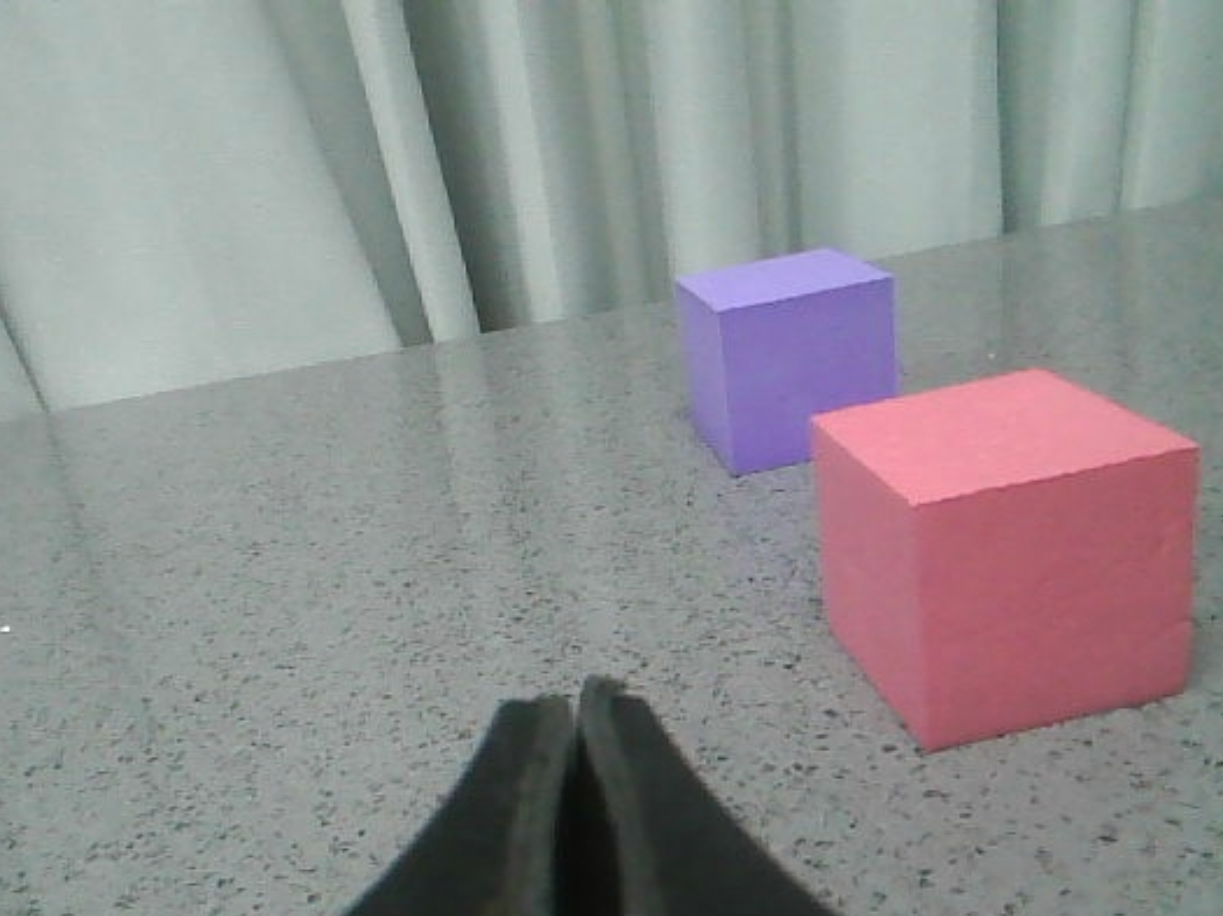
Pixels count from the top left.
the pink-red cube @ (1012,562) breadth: 9 cm
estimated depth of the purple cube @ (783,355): 38 cm
